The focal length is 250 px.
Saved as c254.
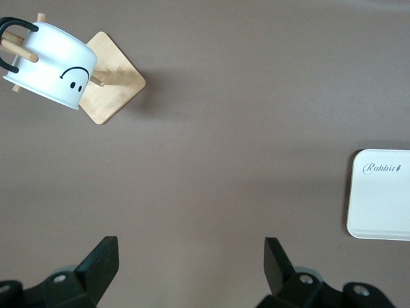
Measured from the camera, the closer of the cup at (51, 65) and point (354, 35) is the cup at (51, 65).
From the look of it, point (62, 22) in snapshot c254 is 0.588 metres from the camera.
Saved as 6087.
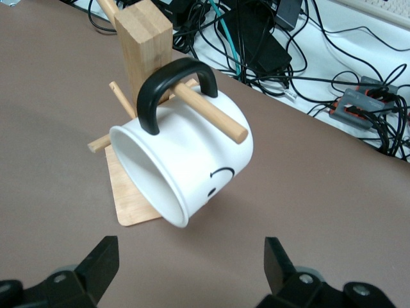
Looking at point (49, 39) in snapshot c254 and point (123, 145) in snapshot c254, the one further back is point (123, 145) in snapshot c254.
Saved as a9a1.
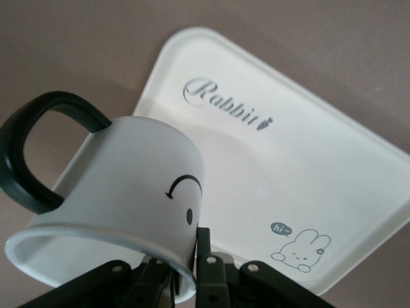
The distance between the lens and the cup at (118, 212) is 0.109 metres.
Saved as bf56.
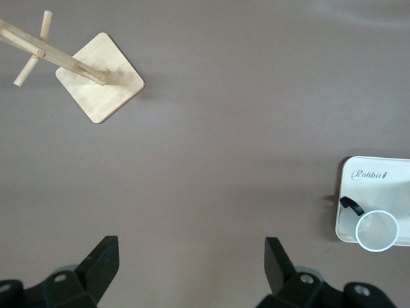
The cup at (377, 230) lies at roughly 0.588 metres from the camera.
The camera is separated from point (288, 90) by 0.603 metres.
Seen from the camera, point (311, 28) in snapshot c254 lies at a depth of 0.562 metres.
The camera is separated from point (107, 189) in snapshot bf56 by 0.632 metres.
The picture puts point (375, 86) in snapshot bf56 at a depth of 0.599 metres.
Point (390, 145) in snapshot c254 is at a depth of 0.584 metres.
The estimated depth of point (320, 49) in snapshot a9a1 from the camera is 0.209 metres.
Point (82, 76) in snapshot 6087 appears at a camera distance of 0.498 metres.
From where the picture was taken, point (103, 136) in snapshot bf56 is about 0.620 metres away.
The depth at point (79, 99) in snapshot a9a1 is 0.127 metres.
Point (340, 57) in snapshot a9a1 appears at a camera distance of 0.211 metres.
